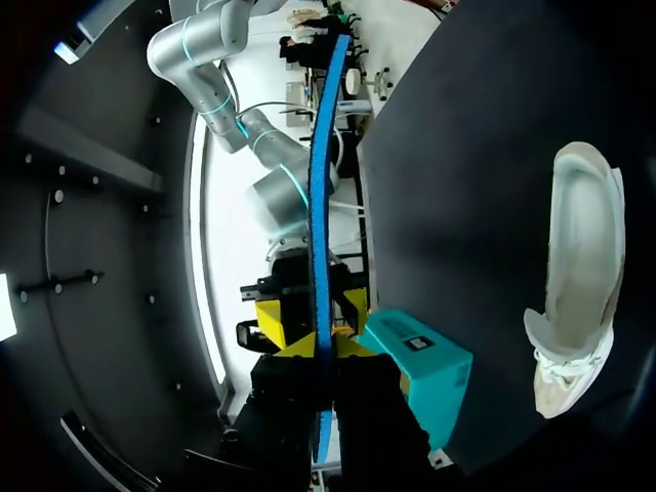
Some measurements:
viewer distance to the surface at (300,236) (m) ... 0.3
distance between the surface at (345,127) and the surface at (300,236) (m) ... 3.5
farther one between the surface at (191,268) and the surface at (204,223) ... surface at (204,223)
camera range to the surface at (345,127) (m) ... 3.2
range to the surface at (156,281) (m) ... 2.5
distant one of the surface at (146,298), the surface at (181,146) ... surface at (181,146)
